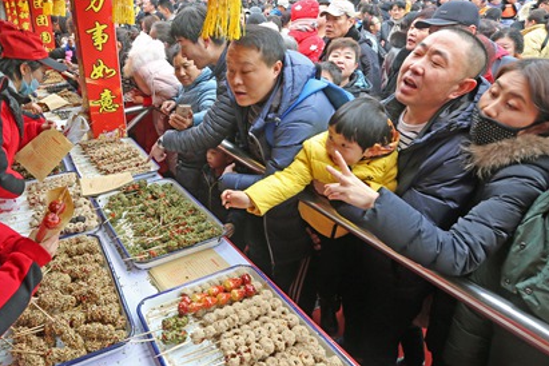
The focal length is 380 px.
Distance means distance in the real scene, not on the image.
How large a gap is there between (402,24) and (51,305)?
7.33 metres

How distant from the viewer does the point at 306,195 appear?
2.50 meters

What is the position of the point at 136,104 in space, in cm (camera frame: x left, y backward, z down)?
(215, -562, -122)

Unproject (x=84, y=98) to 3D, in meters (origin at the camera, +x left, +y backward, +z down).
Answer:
(2.48, -4.62, -1.11)

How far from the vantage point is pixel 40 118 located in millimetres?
4034

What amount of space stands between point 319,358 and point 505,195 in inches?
48.2

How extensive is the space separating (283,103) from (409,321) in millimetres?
1755

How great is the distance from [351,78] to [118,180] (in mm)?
3389

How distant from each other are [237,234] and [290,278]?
763 mm

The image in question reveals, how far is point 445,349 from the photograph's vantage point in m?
2.43

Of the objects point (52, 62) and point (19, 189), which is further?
point (52, 62)

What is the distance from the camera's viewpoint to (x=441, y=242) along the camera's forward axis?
74.5 inches

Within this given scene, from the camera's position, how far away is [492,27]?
7.12 meters

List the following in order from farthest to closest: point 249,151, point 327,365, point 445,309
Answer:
point 249,151 > point 445,309 > point 327,365

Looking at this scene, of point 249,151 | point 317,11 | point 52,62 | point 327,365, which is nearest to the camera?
point 327,365

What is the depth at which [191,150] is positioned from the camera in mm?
3504

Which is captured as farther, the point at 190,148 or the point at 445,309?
the point at 190,148

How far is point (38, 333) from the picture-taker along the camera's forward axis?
1987 mm

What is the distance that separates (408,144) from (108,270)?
2071 millimetres

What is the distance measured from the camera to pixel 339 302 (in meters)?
3.96

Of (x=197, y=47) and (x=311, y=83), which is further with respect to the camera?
(x=197, y=47)

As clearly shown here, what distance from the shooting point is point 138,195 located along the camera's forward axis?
3.45m

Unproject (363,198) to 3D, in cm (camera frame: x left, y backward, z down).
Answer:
(-42, -197, 7)
